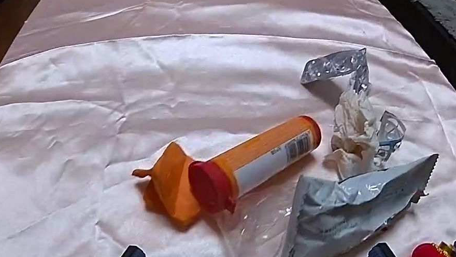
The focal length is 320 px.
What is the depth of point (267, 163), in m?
0.191
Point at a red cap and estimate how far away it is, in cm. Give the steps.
Pixel: (210, 188)
Edges: (203, 161), (218, 212)
Span in the image = √((218 - 203)² + (212 - 161)²) = 53 px
Physical span ≈ 3.0 cm
Distance from the camera = focal length × physical span / span in the image = 320 × 3.0 / 53 = 18.1 cm
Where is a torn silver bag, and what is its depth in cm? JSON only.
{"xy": [342, 214], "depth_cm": 16.3}
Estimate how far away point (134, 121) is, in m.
0.233
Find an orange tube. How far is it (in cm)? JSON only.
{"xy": [259, 162], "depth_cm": 18.7}
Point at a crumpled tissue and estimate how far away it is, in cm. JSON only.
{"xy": [355, 131], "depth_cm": 21.8}
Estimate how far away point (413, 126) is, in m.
0.279
